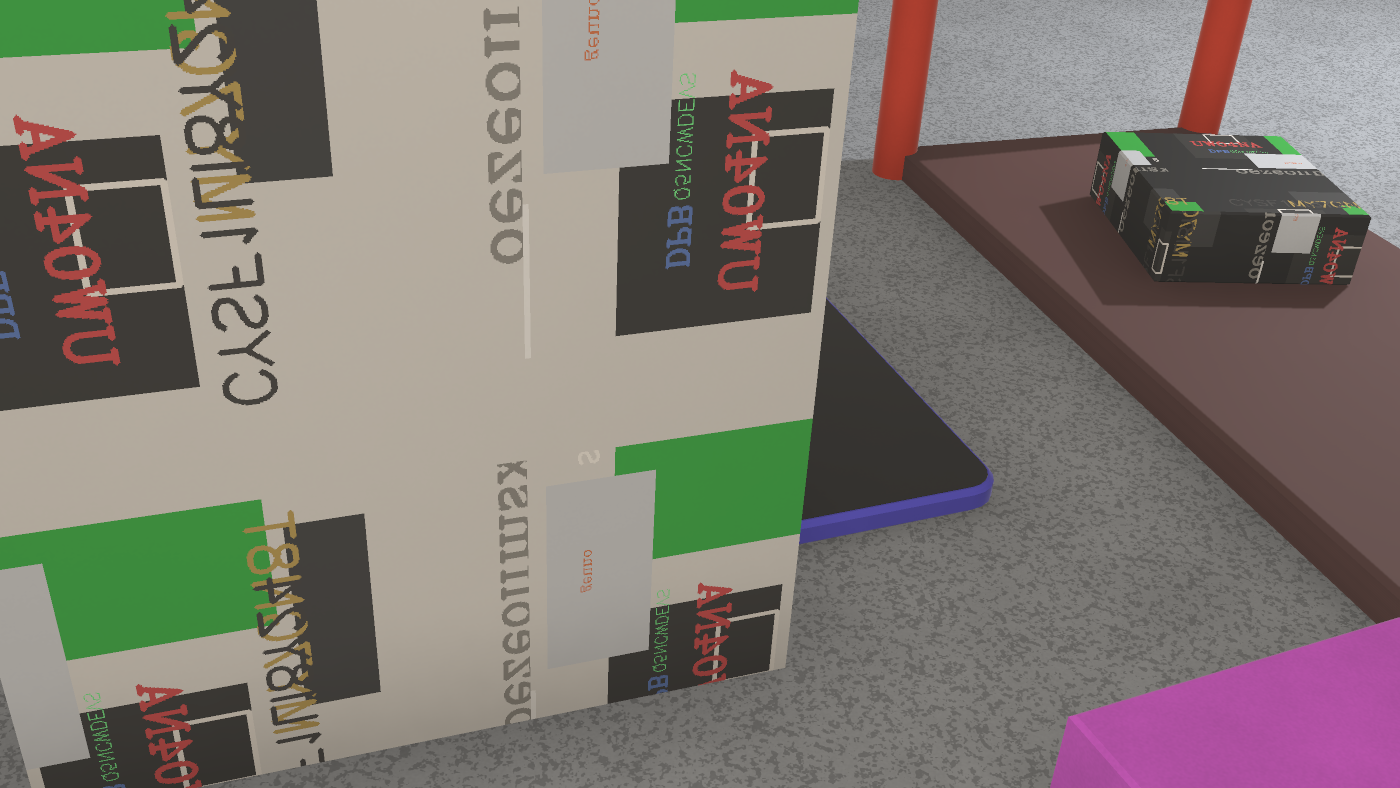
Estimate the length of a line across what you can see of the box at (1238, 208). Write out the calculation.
Real span ≈ 9.8 cm
Opposite edges: (1098, 205), (1365, 212)
Span in pixels = sqrt((1365 - 1098)^2 + (212 - 205)^2) = 267 px
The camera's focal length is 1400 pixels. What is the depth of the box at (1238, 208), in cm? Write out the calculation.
Distance from the camera = focal length * real span / span in pixels = 1400 * 9.8 / 267 = 51.4 cm
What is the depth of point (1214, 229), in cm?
50.2
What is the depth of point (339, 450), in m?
0.269
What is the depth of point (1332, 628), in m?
0.367
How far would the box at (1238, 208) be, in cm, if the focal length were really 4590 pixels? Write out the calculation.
Distance from the camera = focal length * real span / span in pixels = 4590 * 9.8 / 267 = 168.5 cm
